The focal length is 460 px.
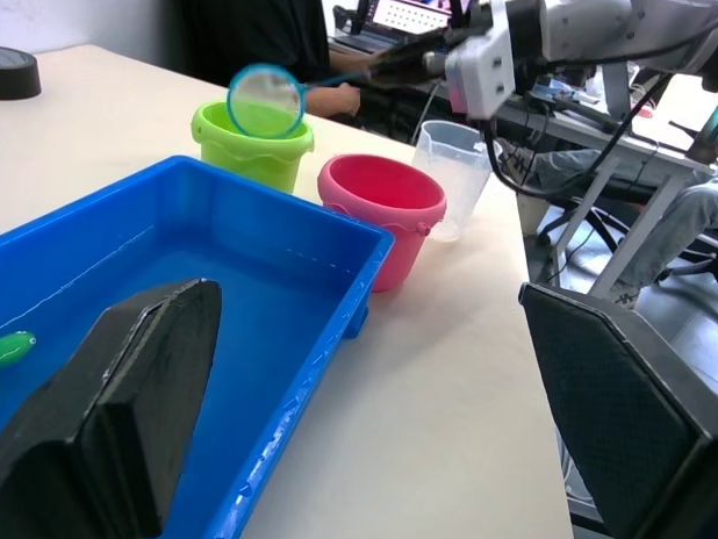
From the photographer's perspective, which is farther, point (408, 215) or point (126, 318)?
point (408, 215)

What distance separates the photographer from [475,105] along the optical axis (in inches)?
12.03

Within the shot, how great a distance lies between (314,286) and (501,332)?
0.158m

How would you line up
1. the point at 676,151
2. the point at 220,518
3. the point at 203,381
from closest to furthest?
the point at 203,381, the point at 220,518, the point at 676,151

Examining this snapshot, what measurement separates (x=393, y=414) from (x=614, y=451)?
0.218m

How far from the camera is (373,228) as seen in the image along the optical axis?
0.318 meters

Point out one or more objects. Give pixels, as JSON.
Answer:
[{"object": "clear measuring cup", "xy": [457, 177]}]

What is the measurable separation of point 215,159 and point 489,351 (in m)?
0.271

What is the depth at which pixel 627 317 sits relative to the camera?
0.071 meters

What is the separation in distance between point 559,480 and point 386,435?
0.104 metres

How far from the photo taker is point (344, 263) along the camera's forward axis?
33.2 centimetres

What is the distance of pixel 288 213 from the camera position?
331 millimetres

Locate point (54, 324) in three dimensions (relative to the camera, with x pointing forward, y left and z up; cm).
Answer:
(25.5, 17.3, -3.1)

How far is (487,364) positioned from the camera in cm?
33.5

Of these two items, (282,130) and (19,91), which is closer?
(282,130)

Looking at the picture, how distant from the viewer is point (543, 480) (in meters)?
0.258

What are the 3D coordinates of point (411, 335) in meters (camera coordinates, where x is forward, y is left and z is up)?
(0.344, -0.040, -0.050)

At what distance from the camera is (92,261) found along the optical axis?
28.2cm
